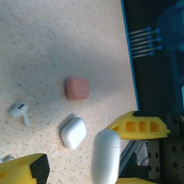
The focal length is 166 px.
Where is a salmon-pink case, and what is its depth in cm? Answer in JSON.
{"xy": [76, 88], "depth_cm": 30.8}
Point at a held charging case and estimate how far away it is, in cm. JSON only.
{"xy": [106, 158], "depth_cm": 11.7}
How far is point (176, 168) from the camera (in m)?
0.171
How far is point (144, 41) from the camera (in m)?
0.765
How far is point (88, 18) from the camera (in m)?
0.425
